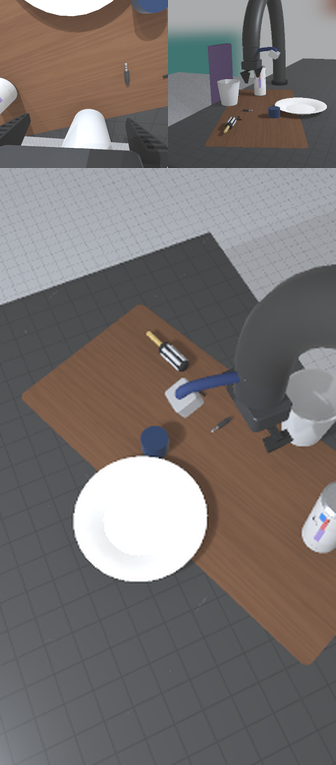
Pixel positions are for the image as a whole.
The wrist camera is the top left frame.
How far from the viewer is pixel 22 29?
192mm

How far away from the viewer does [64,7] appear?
0.158 m

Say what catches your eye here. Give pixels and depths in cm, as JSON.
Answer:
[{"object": "cup", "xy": [88, 131], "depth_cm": 18.8}, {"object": "plug", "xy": [126, 75], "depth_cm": 20.0}]

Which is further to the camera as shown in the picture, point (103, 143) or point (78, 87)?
point (78, 87)

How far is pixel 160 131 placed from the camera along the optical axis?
0.261 m

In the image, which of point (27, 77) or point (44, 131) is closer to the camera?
point (27, 77)

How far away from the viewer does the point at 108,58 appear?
7.83 inches

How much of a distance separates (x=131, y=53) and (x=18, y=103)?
0.232 metres

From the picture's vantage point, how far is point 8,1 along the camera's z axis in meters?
0.177

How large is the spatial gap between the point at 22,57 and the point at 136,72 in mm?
190

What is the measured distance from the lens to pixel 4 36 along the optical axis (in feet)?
0.655

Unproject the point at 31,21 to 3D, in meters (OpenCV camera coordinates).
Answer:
(-0.074, -0.090, 0.185)

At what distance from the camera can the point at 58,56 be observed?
0.676ft

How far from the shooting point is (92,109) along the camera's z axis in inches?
9.81

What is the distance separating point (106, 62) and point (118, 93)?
0.063 metres

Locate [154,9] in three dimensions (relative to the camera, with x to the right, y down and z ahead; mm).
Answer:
(80, -83, 137)

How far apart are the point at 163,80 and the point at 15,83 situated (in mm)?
261

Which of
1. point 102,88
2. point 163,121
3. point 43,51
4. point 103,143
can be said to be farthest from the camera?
point 163,121
